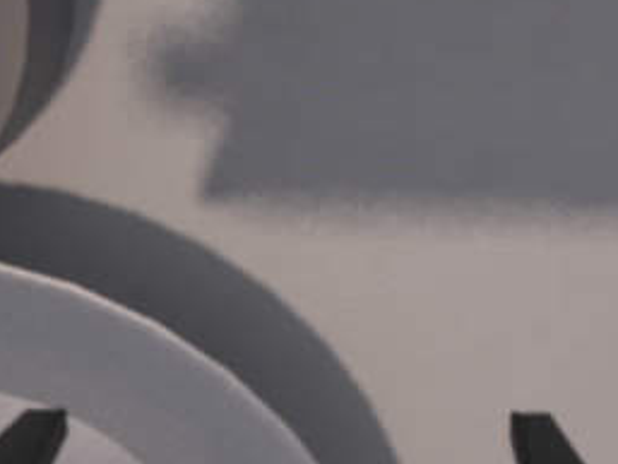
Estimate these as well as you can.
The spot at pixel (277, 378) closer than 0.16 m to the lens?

no

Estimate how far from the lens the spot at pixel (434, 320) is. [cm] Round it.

About 19 cm from the camera.

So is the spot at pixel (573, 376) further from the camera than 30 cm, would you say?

no

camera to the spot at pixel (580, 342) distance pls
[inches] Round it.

It's roughly 8 in from the lens.

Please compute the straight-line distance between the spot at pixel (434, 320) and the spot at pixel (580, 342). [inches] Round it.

Around 1 in, point to point.

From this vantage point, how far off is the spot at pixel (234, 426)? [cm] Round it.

Roughly 18 cm from the viewpoint.

